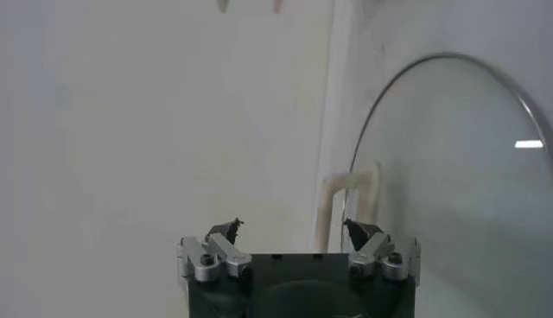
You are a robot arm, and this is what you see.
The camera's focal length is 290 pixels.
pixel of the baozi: No baozi in view.
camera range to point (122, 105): 56.8 cm.
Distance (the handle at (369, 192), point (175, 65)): 50.4 cm.
